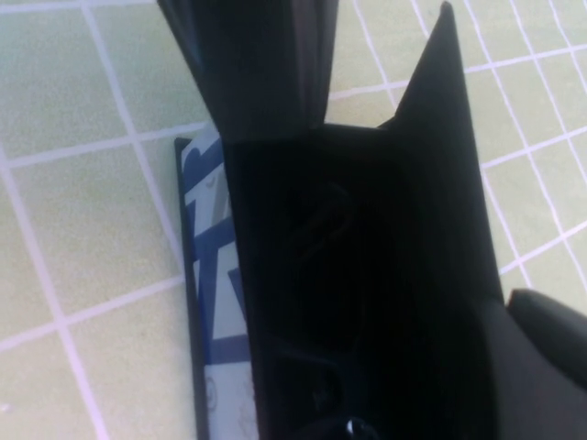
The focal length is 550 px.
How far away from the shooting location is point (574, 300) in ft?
1.00

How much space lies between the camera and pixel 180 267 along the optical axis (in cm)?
18.4

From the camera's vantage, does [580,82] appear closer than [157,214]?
No

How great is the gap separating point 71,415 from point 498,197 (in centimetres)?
23.3

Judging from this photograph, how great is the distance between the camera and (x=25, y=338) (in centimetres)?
15.4

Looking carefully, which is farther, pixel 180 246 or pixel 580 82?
pixel 580 82

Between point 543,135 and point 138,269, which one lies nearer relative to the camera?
point 138,269

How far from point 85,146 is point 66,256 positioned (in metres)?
0.04

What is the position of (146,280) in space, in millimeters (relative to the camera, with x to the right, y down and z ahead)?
(-46, 16, 177)

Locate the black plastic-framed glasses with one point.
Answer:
(315, 225)

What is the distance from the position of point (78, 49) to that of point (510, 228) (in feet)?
0.73

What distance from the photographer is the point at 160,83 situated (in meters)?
0.20

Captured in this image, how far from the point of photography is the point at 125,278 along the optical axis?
17.3 centimetres

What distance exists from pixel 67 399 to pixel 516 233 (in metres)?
0.23

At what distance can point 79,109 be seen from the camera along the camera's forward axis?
0.584 ft

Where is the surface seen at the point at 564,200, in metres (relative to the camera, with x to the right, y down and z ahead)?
(0.160, -0.019, 0.329)

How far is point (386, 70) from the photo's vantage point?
0.930 ft

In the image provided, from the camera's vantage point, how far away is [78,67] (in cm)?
18.2
